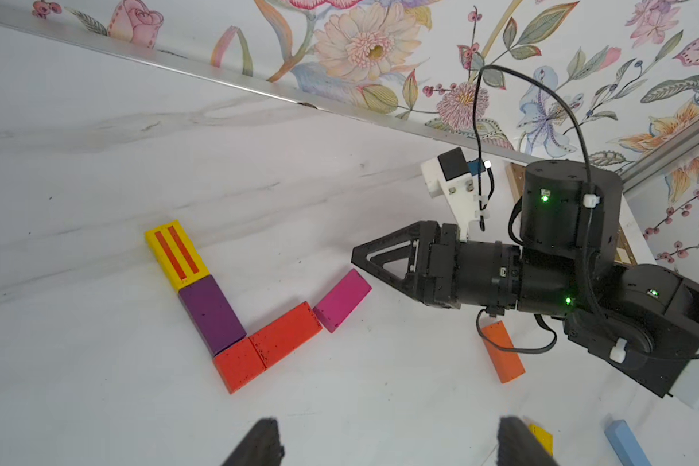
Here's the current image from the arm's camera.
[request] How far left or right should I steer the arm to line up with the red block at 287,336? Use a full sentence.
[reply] Seen from the wrist camera, the red block at 287,336 is offset from the fingertips by 0.09 m to the left.
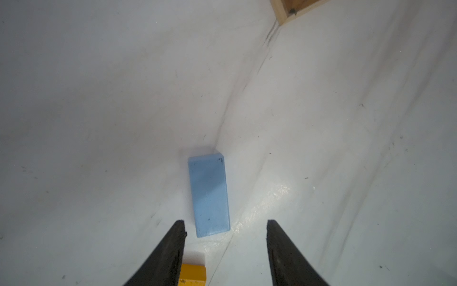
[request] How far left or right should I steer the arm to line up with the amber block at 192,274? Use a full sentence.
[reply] Seen from the wrist camera, the amber block at 192,274 is offset from the fingertips by 0.03 m to the left.
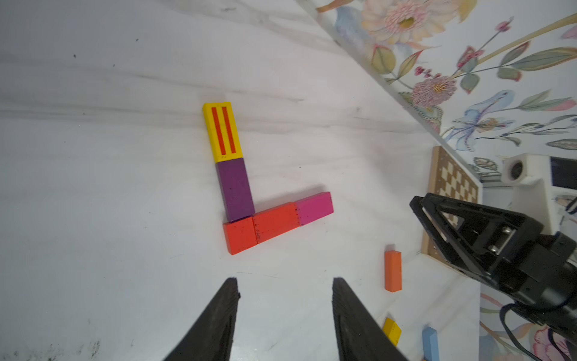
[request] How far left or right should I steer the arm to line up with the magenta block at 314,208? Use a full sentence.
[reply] Seen from the wrist camera, the magenta block at 314,208 is offset from the fingertips by 0.04 m to the right.
